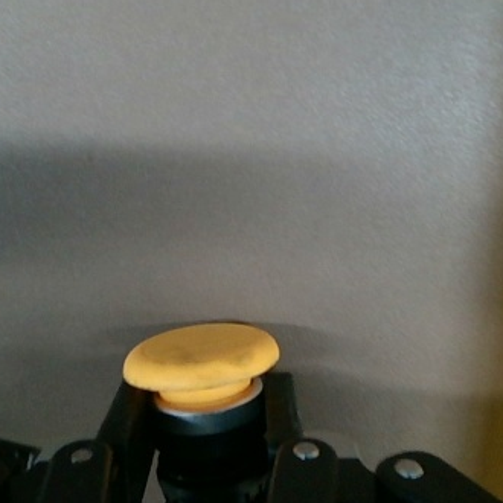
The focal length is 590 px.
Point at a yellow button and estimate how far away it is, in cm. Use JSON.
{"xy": [201, 365], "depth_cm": 13.6}
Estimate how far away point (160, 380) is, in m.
0.134
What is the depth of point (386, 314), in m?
0.161
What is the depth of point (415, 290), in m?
0.160
